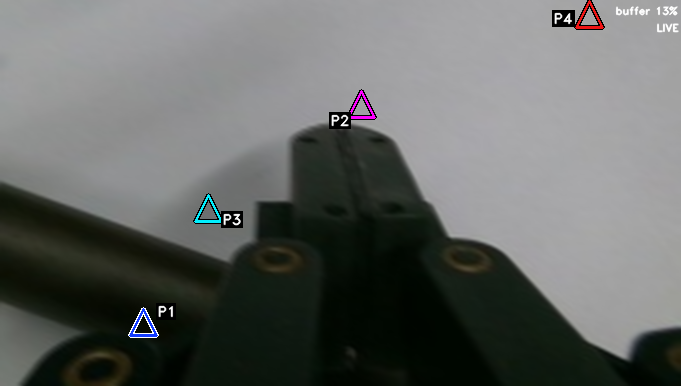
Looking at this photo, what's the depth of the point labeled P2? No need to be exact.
5 in
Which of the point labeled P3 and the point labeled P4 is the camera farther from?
the point labeled P4
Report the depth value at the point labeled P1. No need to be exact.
3 in
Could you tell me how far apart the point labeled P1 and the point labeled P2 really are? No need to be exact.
3 in
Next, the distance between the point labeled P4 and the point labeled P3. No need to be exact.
5 in
